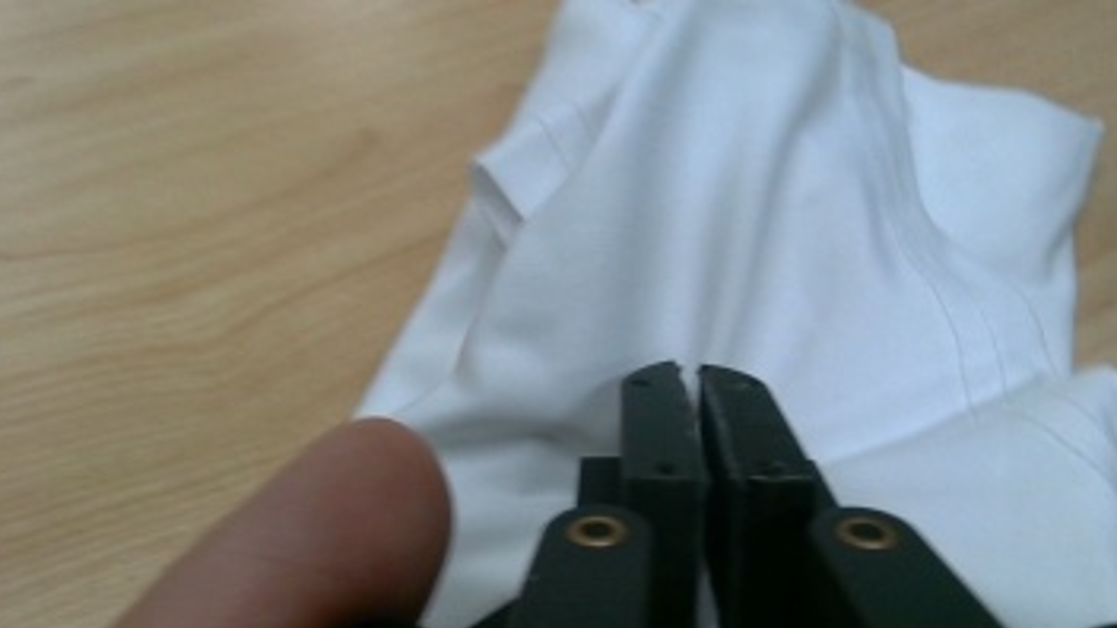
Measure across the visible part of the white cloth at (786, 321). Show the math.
Physical size ≈ 13.4 cm
Edges: (420, 310), (1070, 330)
Size in pixels = √((1070 − 420)² + (330 − 310)²) = 650 px
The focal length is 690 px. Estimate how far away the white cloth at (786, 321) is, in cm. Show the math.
Depth = focal length × physical size ÷ size in pixels = 690 × 13.4 ÷ 650 = 14.2 cm
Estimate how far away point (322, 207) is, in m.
0.161
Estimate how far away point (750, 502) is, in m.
0.074
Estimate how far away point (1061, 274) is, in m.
0.151
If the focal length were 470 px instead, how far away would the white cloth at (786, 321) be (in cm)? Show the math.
Depth = focal length × physical size ÷ size in pixels = 470 × 13.4 ÷ 650 = 9.7 cm
